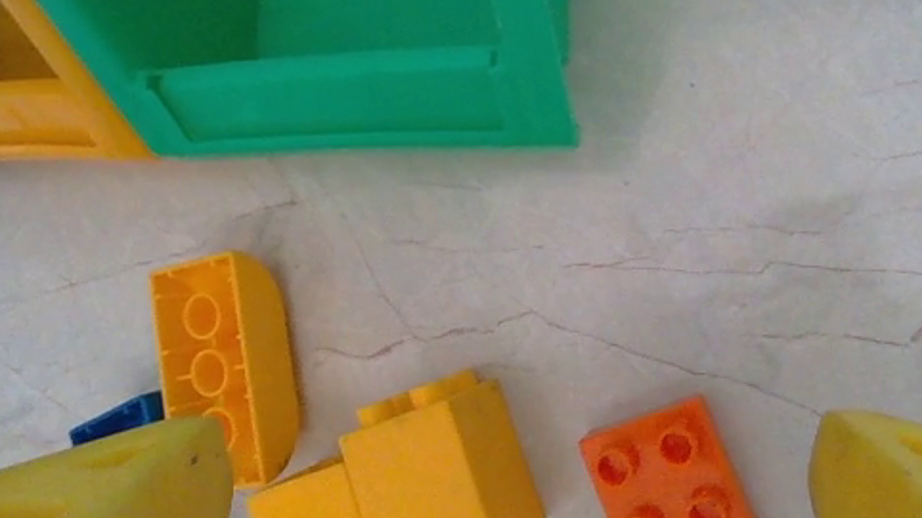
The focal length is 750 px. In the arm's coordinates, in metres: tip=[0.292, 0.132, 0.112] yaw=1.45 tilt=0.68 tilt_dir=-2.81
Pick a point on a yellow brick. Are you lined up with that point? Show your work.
Yellow brick: at (444, 492)
Spot straight below the gripper: (655, 363)
Gap right in the picture: about -0.044 m
Gap up in the picture: about -0.027 m
Picture right, in the arm's axes = (cos(yaw), sin(yaw)) = (cos(1.45), sin(1.45)) = (0.121, 0.993)
Picture up, in the arm's axes = (-sin(yaw), cos(yaw)) = (-0.993, 0.121)
Move = gap right * picture right + gap up * picture up = -0.044 * (0.121, 0.993) + (-0.027) * (-0.993, 0.121) = (0.021, -0.047) m
New position = tip + move = (0.292, 0.132) + (0.021, -0.047) = (0.313, 0.085) m
Distance to move = sqrt(0.021^2 + (-0.047)^2) = 0.051 m
Lined up (within 0.02 m)? 0.051 >= 0.02, so no
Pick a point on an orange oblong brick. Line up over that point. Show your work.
Orange oblong brick: at (664, 478)
Spot straight below the gripper: (655, 363)
Gap right in the picture: about 0.002 m
Gap up in the picture: about -0.026 m
Picture right, in the arm's axes = (cos(yaw), sin(yaw)) = (cos(1.45), sin(1.45)) = (0.121, 0.993)
Picture up, in the arm's axes = (-sin(yaw), cos(yaw)) = (-0.993, 0.121)
Move = gap right * picture right + gap up * picture up = 0.002 * (0.121, 0.993) + (-0.026) * (-0.993, 0.121) = (0.026, -0.001) m
New position = tip + move = (0.292, 0.132) + (0.026, -0.001) = (0.318, 0.131) m
Distance to move = sqrt(0.026^2 + (-0.001)^2) = 0.026 m
Lined up already (within 0.02 m)? 0.026 >= 0.02, so no
